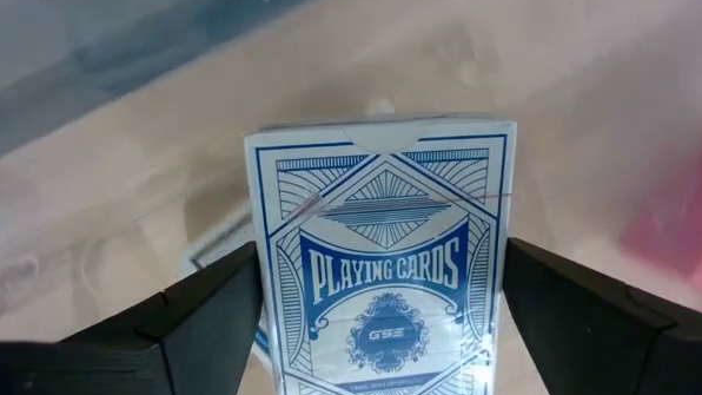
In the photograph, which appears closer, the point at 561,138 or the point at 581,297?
the point at 581,297

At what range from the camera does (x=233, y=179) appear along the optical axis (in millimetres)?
146

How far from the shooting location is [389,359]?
4.01 inches

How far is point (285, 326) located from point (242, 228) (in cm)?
6.1

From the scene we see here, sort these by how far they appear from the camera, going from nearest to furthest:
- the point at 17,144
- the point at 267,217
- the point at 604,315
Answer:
the point at 604,315
the point at 267,217
the point at 17,144

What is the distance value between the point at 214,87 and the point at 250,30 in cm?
2.5

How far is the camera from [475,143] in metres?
0.089

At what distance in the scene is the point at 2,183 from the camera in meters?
0.138

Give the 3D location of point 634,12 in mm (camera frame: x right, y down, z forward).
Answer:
(115, -75, 152)

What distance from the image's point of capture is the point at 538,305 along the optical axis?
0.090m

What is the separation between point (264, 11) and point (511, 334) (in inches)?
6.58

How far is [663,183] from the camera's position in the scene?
0.540 feet

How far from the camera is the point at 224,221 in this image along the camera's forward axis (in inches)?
5.81

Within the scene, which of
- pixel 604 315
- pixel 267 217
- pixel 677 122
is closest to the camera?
pixel 604 315

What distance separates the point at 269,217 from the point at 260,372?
99 millimetres

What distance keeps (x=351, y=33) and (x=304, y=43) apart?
0.018m

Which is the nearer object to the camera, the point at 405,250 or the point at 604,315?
the point at 604,315

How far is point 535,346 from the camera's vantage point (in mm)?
92

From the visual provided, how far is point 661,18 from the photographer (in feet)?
0.504

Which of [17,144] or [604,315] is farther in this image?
[17,144]

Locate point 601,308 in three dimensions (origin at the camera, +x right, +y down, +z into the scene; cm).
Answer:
(4.7, 2.1, 7.0)

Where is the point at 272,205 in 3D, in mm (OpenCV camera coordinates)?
(-18, 2, 89)

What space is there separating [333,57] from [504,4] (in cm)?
7.0
